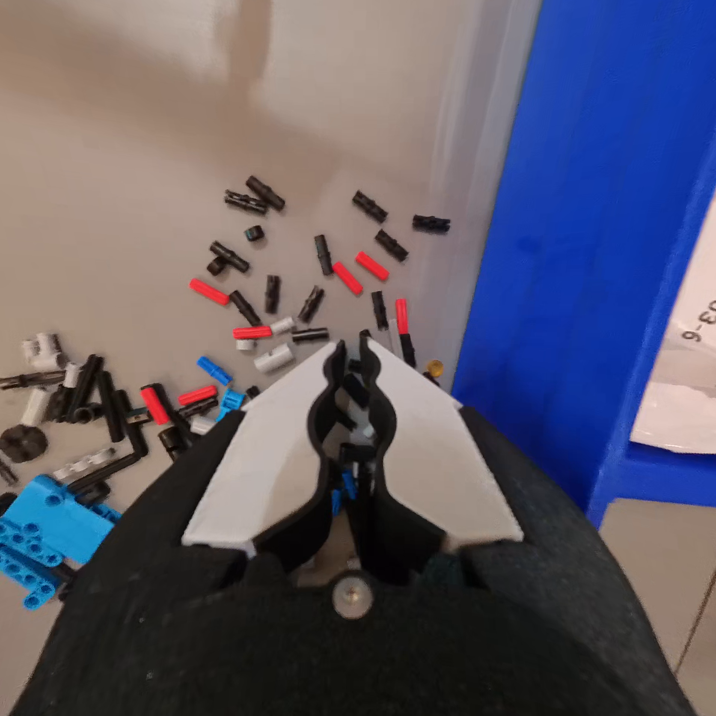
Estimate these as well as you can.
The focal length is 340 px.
The offset in depth of the surface at x=656, y=513 relative to the blue bin seen at x=568, y=189 is 10cm.
The offset in depth of the surface at x=626, y=470 relative to the surface at x=663, y=70 is 5cm.
The offset in depth of the surface at x=666, y=568 relative to the surface at x=161, y=444 is 5cm.
The surface at x=363, y=29 sits 14cm from the camera.
In the real scene, the surface at x=626, y=470 and the surface at x=161, y=444 are separated by 19cm, point to point.
The distance between the camera and the surface at x=84, y=27 comes out to 13cm.
distance from the surface at x=363, y=29 to the surface at x=666, y=568 is roughly 33cm
